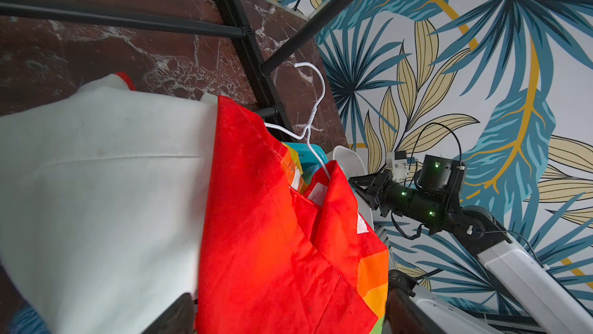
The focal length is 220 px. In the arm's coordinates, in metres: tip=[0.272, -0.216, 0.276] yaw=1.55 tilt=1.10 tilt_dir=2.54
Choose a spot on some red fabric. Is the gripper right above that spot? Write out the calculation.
Red fabric: pixel (266, 234)
Going straight down, the gripper lands at: (199, 288)
Offset right in the picture ≈ 0.041 m
Offset up in the picture ≈ 0.036 m
Picture right, in the arm's axes = (cos(yaw), sin(yaw)) = (cos(1.55), sin(1.55)) = (0.021, 1.000)
Picture up, in the arm's axes = (-sin(yaw), cos(yaw)) = (-1.000, 0.021)
Move = offset right * picture right + offset up * picture up = 0.041 * (0.021, 1.000) + 0.036 * (-1.000, 0.021) = (-0.035, 0.042) m
New position = tip + move = (0.272, -0.216) + (-0.035, 0.042) = (0.237, -0.174) m
Distance to move = sqrt((-0.035)^2 + 0.042^2) = 0.055 m
Lined up (within 0.02 m)? 0.055 >= 0.02, so no
